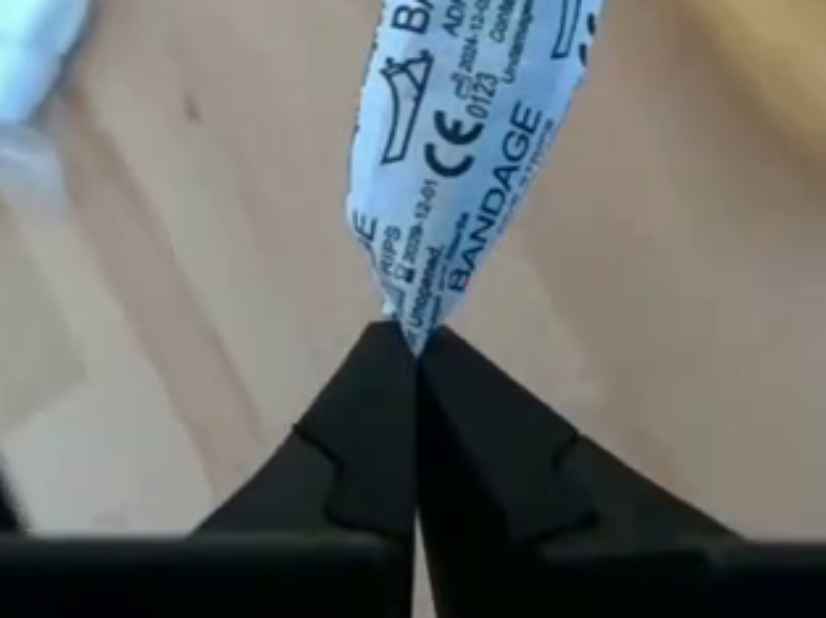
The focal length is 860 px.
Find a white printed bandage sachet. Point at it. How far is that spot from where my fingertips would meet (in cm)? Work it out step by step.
Where the fingertips would meet: pixel (418, 365), depth: about 10.9 cm
White printed bandage sachet: pixel (493, 27), depth: about 9.6 cm
Ahead = object depth - fingertip depth = 9.6 - 10.9 = -1.3 cm
Right of the fingertips: about 0.7 cm
Down from the fingertips: about -4.0 cm
Distance = sqrt(ahead^2 + right^2 + down^2) = sqrt((-1.3)^2 + 0.7^2 + (-4.0)^2) = 4.3 cm
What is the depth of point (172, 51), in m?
0.285
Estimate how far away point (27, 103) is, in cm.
28.9
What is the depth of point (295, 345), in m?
0.262
